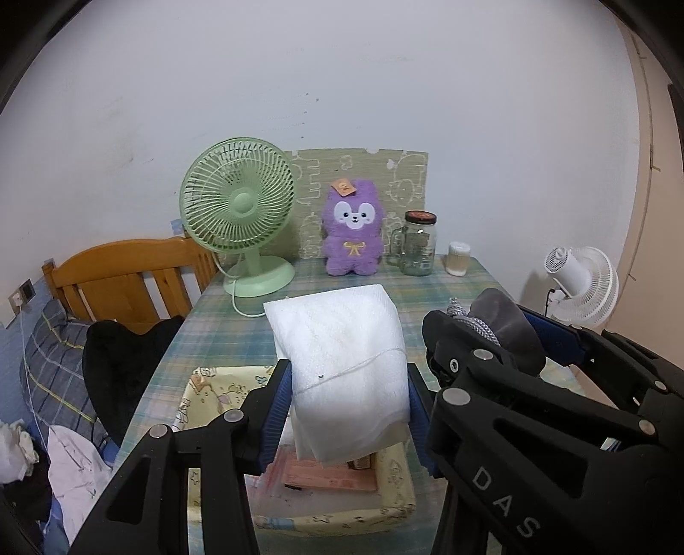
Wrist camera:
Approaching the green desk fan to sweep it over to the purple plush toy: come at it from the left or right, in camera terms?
left

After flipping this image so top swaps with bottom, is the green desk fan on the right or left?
left

